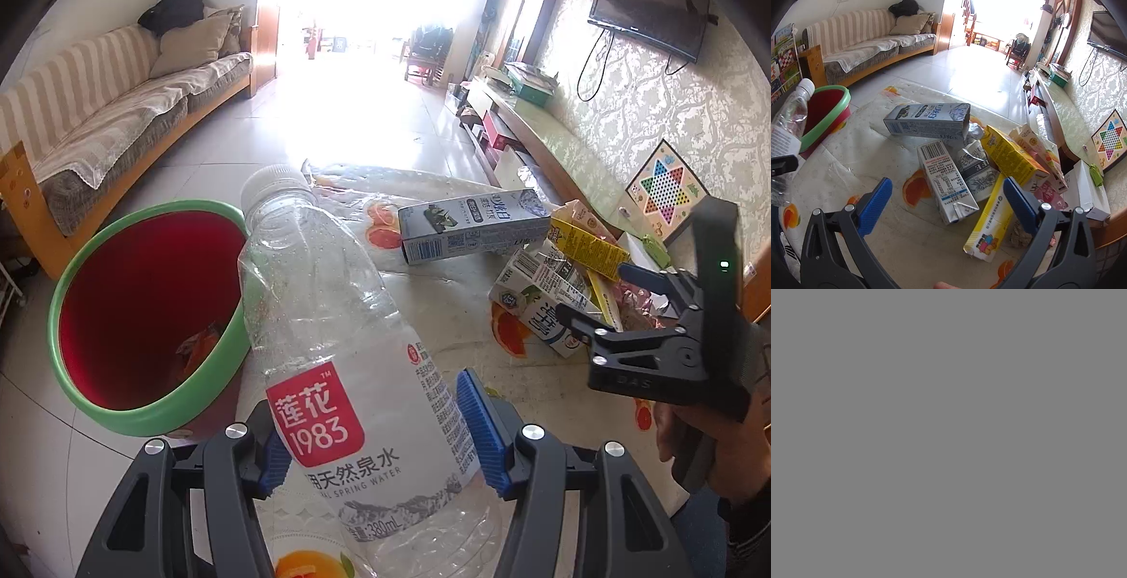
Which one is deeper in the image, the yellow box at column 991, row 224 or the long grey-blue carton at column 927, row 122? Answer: the long grey-blue carton
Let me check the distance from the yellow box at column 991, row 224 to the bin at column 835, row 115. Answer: approx. 0.330 metres
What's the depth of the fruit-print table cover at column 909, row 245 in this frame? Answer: approx. 0.134 metres
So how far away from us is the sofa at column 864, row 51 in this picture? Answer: approx. 0.825 metres
